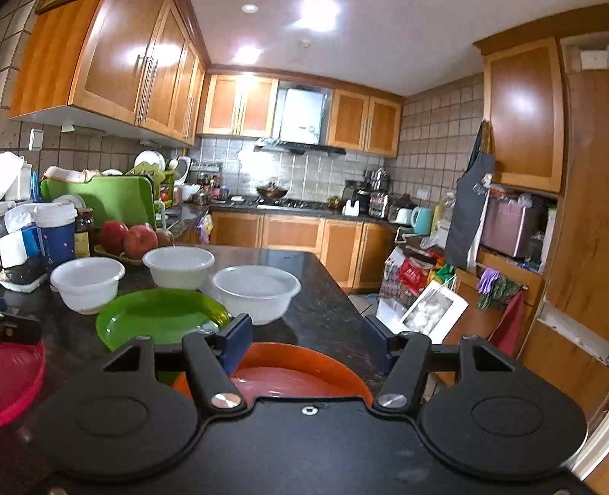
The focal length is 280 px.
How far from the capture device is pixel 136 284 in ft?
1.52

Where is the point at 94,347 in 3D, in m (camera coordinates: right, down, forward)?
(-0.279, 0.126, 0.268)

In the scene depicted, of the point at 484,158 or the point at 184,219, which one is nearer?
the point at 484,158

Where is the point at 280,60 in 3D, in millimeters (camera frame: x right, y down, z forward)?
(-310, -1880, 2357)

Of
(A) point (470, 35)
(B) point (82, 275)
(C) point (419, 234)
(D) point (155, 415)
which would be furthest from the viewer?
(C) point (419, 234)

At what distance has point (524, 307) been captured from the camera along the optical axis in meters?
1.10

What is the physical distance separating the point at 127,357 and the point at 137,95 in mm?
1506

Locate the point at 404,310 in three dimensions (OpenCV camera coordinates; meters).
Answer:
(0.772, 0.506, 2.244)

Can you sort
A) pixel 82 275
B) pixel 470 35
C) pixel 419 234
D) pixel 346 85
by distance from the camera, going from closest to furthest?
pixel 82 275, pixel 470 35, pixel 419 234, pixel 346 85

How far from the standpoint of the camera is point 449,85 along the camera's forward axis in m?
2.13

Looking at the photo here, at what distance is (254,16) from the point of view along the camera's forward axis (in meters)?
1.50

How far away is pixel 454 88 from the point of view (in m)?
2.06

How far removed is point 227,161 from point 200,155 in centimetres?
34.2

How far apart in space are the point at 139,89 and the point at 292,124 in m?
2.01

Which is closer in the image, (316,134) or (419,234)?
(419,234)

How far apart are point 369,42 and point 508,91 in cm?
116.1

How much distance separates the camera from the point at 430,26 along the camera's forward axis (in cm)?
132.6

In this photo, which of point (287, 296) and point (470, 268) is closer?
point (287, 296)

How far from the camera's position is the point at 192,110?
2236 millimetres

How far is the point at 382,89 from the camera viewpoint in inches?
112.06

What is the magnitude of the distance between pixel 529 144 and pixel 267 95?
99.83 inches

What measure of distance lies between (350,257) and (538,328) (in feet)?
7.21

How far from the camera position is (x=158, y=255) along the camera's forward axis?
0.48m
